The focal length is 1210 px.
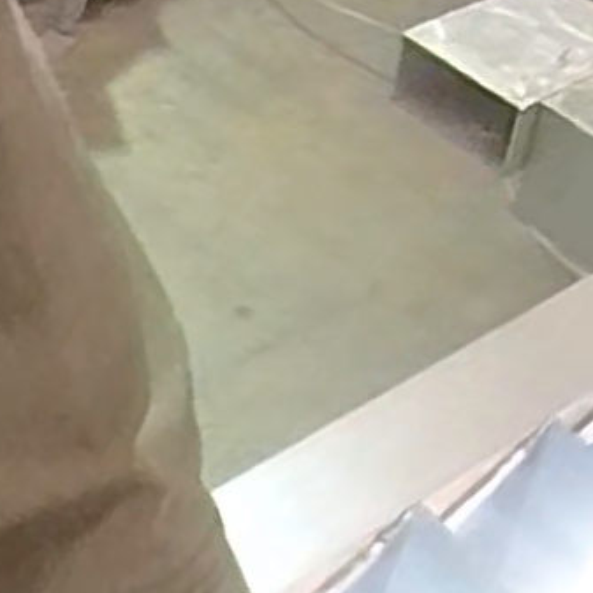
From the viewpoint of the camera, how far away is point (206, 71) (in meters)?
2.107

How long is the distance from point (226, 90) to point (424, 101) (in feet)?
3.966

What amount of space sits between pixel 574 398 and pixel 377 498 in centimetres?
10.3

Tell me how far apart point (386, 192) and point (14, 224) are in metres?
1.506

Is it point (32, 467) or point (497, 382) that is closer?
point (32, 467)

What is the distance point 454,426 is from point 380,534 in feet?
0.186

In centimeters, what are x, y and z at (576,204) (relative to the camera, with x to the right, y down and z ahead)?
(19.2, -6.3, 83.8)

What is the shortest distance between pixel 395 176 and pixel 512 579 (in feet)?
4.332

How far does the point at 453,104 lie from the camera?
0.884 meters

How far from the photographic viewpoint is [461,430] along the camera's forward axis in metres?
0.494

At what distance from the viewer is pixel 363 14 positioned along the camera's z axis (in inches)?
85.80

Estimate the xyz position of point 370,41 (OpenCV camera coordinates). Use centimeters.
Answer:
(12.9, -44.5, 212.0)

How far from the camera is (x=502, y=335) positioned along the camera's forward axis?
53.5cm

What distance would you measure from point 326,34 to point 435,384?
5.688ft

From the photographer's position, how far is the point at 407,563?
465 mm

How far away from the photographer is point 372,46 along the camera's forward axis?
2114mm

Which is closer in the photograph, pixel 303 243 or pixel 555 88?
pixel 555 88

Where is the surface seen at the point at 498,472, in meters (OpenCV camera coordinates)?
(0.082, 0.071, 0.492)

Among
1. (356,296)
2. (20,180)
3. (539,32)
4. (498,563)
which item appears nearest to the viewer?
(20,180)

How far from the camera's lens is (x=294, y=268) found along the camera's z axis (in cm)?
173.0

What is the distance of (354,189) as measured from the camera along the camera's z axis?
1779mm

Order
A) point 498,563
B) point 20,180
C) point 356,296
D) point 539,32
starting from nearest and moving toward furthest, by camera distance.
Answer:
point 20,180 < point 498,563 < point 539,32 < point 356,296

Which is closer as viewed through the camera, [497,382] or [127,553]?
[127,553]
